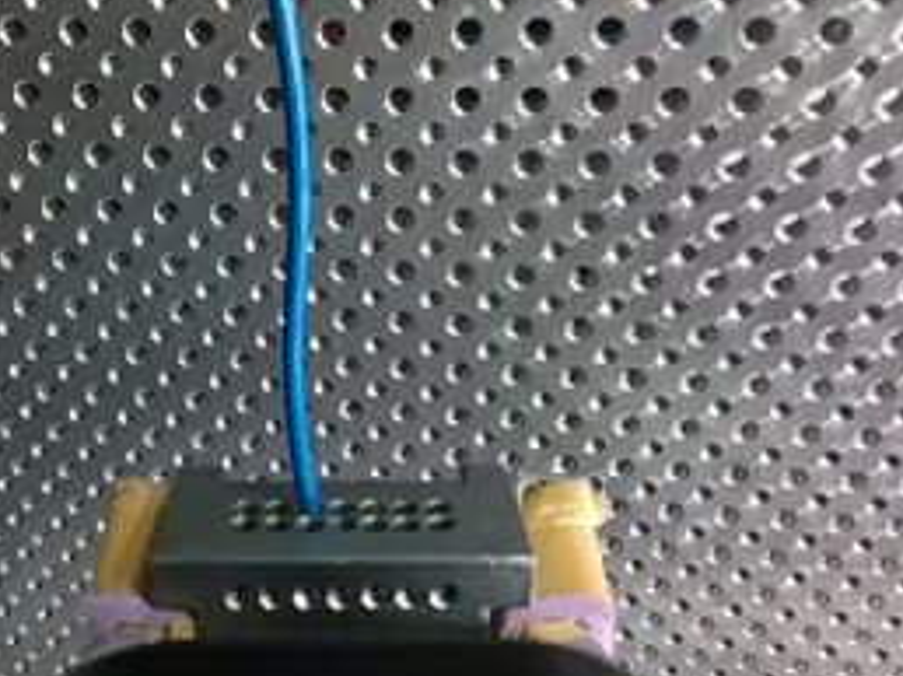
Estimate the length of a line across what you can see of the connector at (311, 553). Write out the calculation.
Real span ≈ 4.0 cm
Endpoints: (151, 555), (526, 551)
Span in pixels = √((526 - 151)² + (555 - 551)²) = 375 px
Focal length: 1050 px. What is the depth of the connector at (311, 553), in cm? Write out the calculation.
Depth = focal length · real span / span in pixels = 1050 · 4.0 / 375 = 11.2 cm
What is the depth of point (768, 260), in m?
0.33
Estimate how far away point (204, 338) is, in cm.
38.5
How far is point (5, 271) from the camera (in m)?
0.38
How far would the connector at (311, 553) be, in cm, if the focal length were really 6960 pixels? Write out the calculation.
Depth = focal length · real span / span in pixels = 6960 · 4.0 / 375 = 74.2 cm
